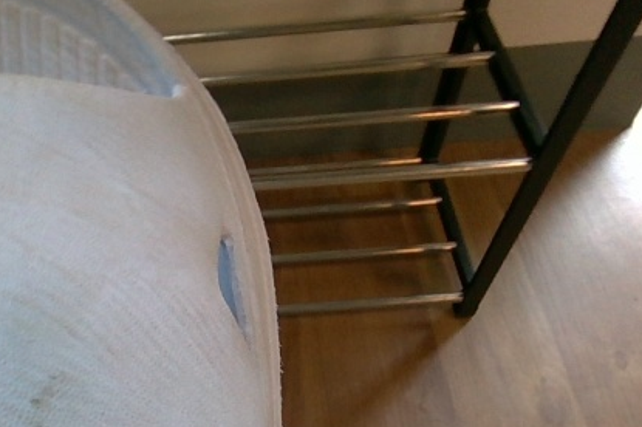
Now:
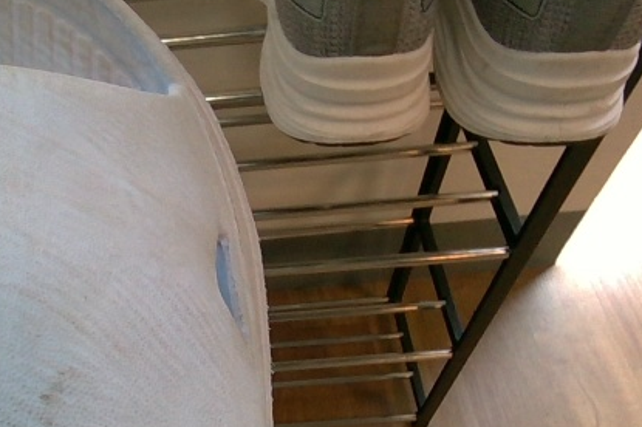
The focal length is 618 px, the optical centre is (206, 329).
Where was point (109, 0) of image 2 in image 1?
moved
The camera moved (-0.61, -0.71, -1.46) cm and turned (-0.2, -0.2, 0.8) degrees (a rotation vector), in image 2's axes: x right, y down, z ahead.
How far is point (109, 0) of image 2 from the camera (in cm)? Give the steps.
Same point in image 1: it moved, so can't triangulate
Depth by eye ≈ 11.6 cm
